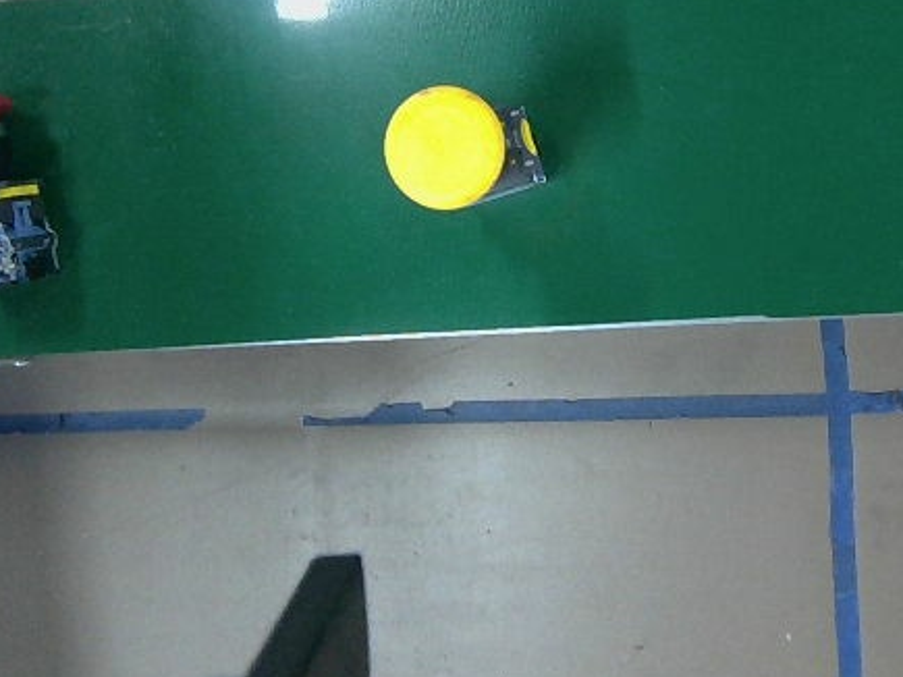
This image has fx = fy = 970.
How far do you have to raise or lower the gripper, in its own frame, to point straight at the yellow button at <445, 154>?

Up: 2.5 inches.

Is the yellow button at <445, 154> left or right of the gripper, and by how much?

Left: 2.2 inches.

